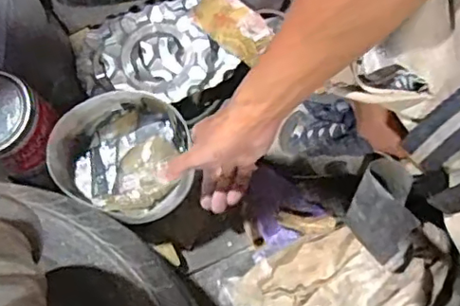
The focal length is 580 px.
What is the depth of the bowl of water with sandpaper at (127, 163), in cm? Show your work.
Edge pixels: (48, 172), (193, 172)
True size ≈ 17.5 cm
Size in the image = 193 − 48 = 145 px
Distance = focal length × true size ÷ size in the image = 580 × 17.5 ÷ 145 = 70.0 cm
